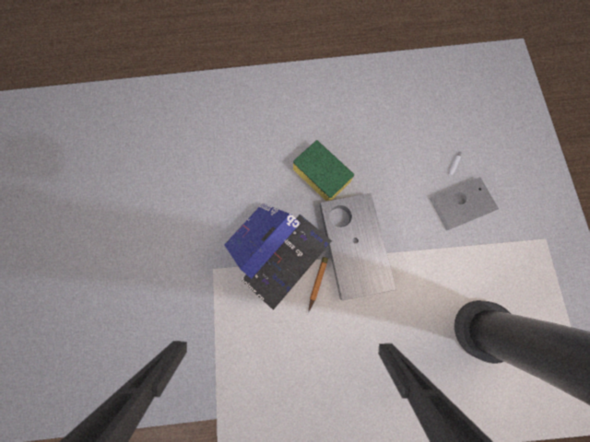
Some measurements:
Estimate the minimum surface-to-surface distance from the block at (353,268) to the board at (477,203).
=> Approximately 10.5 cm.
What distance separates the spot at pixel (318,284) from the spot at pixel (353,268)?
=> Approximately 6.1 cm.
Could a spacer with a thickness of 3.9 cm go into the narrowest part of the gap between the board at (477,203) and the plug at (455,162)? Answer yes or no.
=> No.
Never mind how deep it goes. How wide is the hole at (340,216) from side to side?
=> Approximately 3.8 cm.
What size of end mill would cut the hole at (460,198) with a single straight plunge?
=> Approximately 2.2 cm.
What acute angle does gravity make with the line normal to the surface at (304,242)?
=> Approximately 0 deg.
